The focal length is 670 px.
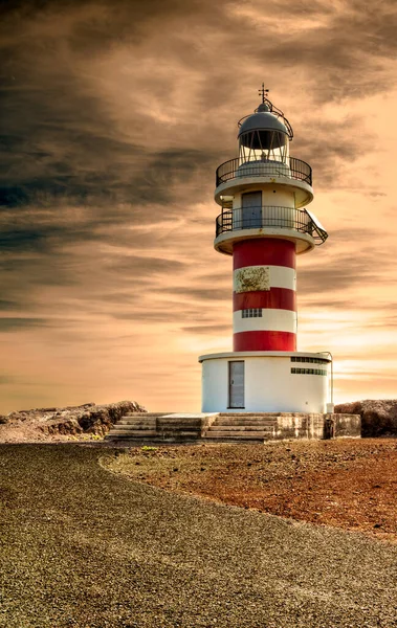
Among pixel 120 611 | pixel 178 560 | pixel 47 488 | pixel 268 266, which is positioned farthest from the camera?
pixel 268 266

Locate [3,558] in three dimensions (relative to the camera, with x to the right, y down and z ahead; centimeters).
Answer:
(-230, 289, 795)

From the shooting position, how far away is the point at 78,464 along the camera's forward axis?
51.9ft

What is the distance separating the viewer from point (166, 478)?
1432 cm

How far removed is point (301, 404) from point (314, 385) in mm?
1230

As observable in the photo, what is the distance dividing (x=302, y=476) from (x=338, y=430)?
14.7 meters

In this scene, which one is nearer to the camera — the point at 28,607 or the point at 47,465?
the point at 28,607

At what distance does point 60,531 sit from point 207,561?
2.39 m

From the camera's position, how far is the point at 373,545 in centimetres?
912

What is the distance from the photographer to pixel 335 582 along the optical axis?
24.2 ft

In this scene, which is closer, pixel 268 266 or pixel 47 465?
pixel 47 465

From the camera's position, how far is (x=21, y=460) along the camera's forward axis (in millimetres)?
16500

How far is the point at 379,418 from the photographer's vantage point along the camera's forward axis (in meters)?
35.4

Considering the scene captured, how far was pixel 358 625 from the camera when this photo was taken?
617 cm

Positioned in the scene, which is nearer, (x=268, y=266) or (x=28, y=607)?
(x=28, y=607)

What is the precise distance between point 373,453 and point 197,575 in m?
12.5

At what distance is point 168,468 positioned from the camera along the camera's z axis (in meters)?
15.9

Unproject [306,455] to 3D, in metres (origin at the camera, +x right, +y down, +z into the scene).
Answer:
(2.97, 3.91, 18.50)

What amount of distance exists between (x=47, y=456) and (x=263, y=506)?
7334 millimetres

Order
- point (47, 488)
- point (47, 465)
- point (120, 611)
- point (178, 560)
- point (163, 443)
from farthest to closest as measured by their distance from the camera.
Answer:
point (163, 443)
point (47, 465)
point (47, 488)
point (178, 560)
point (120, 611)

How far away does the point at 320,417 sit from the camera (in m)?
27.6

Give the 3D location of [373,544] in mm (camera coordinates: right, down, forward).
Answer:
(2392, 3158, 9188)

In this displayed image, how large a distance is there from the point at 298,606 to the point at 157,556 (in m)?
2.16
